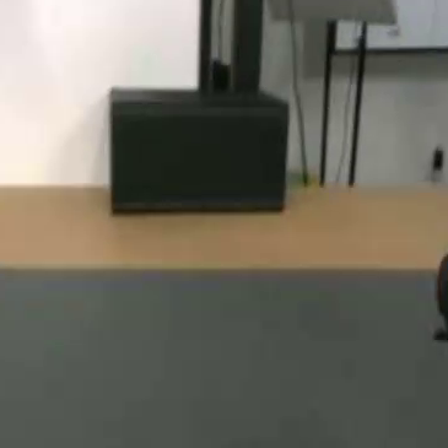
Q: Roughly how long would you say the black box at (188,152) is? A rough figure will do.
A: 0.20 m
